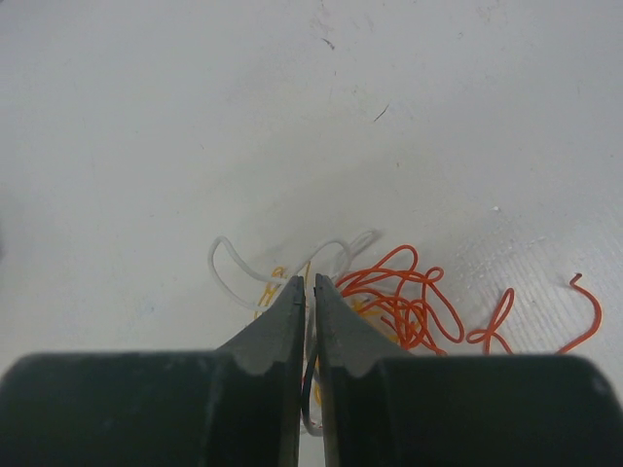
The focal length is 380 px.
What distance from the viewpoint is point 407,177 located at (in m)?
0.23

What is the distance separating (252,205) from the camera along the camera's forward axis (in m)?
0.26

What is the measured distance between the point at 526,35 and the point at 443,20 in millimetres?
49

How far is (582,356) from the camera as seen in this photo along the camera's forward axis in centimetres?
17.9

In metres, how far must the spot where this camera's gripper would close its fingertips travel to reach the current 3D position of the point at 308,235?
0.10

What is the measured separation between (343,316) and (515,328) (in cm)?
13.6

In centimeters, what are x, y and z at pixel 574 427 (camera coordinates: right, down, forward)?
(2.0, 1.5, 2.9)

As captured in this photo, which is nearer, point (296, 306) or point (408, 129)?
point (296, 306)

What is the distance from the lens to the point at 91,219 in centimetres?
31.1

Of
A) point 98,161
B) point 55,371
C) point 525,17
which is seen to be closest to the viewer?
point 55,371

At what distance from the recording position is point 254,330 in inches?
3.62

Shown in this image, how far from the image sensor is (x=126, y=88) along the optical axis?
32.4 centimetres

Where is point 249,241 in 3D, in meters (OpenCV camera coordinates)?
(-0.042, 0.002, 0.256)

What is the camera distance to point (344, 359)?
0.07m

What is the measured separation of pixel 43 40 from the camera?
37.7cm

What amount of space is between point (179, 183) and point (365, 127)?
144 millimetres

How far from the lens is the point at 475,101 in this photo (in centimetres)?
22.1

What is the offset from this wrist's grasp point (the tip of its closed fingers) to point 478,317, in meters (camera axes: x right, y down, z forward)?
(0.089, 0.024, 0.051)

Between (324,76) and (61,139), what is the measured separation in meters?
0.25

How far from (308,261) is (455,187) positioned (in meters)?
0.10

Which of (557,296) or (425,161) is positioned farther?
(425,161)

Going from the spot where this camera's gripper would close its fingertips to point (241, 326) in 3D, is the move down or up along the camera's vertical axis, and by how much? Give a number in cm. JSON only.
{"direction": "down", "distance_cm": 3.9}

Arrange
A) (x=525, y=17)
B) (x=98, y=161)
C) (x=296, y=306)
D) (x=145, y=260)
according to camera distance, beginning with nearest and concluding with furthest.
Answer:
1. (x=296, y=306)
2. (x=525, y=17)
3. (x=145, y=260)
4. (x=98, y=161)

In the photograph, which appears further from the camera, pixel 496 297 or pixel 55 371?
pixel 496 297

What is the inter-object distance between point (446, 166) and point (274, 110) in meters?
0.12

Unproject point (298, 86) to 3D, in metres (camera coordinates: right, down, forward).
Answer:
(-0.010, -0.107, 0.264)

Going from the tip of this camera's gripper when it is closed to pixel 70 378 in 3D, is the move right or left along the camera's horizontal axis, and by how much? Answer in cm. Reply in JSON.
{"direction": "left", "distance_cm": 1.9}
